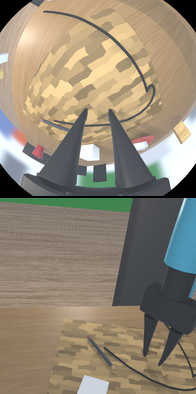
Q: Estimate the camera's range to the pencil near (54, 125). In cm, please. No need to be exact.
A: 16 centimeters
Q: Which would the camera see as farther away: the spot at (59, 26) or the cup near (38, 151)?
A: The cup near (38, 151)
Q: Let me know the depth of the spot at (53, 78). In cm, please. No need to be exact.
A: 11 centimeters
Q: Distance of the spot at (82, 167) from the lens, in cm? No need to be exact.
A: 55 centimeters
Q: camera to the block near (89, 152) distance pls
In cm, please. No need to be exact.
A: 19 centimeters
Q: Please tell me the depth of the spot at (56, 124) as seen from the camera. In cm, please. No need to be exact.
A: 17 centimeters
